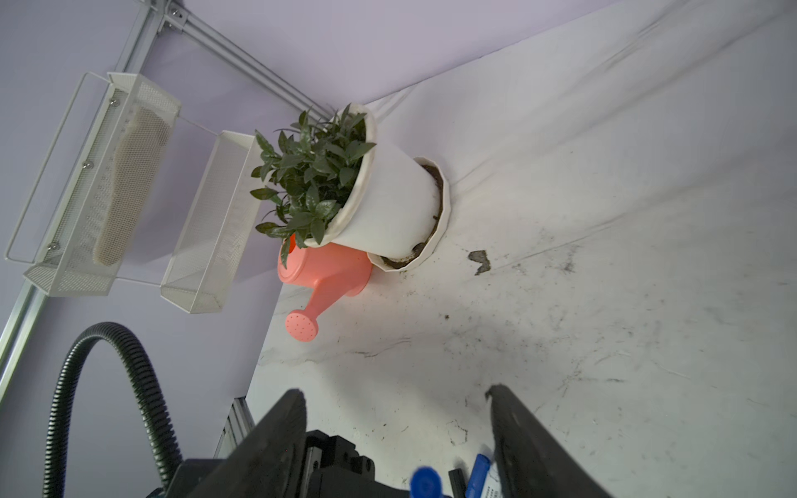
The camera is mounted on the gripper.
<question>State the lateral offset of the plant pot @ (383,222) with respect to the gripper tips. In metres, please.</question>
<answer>Left 0.014 metres.</answer>
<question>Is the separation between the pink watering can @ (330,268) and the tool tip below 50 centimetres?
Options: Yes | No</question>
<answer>Yes</answer>
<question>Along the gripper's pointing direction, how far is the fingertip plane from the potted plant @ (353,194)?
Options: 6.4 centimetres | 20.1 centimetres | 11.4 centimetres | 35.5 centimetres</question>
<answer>20.1 centimetres</answer>
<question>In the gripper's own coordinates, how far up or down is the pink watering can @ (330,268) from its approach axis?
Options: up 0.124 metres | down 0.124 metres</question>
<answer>down 0.124 metres</answer>
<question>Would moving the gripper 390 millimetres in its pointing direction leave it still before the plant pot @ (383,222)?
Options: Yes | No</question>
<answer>No</answer>
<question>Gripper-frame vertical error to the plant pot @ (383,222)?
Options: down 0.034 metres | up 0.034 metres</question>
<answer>down 0.034 metres</answer>
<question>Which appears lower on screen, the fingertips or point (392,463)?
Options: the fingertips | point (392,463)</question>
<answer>point (392,463)</answer>
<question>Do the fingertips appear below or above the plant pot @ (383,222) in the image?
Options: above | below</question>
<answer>below</answer>
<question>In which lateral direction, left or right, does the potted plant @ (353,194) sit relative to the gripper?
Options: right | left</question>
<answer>left</answer>
